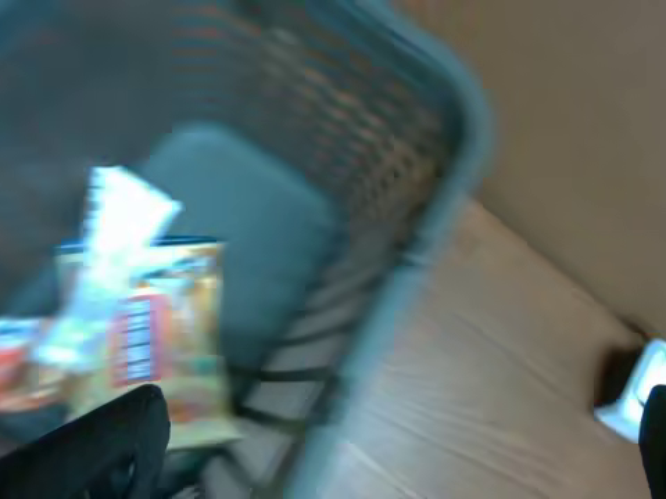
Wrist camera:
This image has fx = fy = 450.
Measured at the fingertips, my distance to the small packet at <158, 348> is 15.6 inches.
Horizontally, the cream tube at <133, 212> is offset from the gripper to the left.
Moving straight along its axis, the tool tip reaches the level of the cream tube after 12.9 inches.
